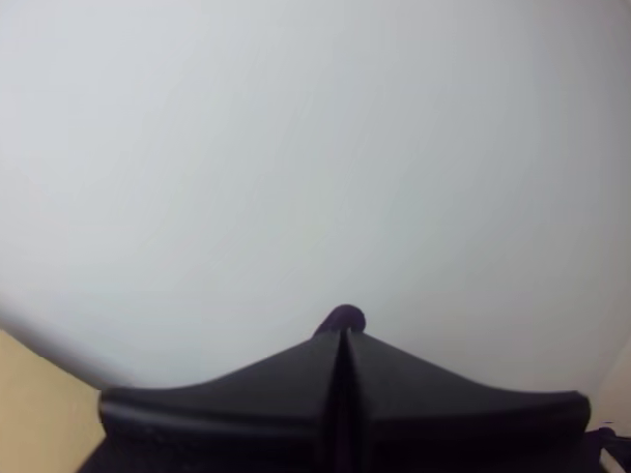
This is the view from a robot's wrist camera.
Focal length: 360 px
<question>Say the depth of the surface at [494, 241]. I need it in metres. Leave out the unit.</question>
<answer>0.570</answer>
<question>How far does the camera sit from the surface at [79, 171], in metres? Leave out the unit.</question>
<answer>0.439</answer>
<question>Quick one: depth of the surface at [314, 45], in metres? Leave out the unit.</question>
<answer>0.437</answer>
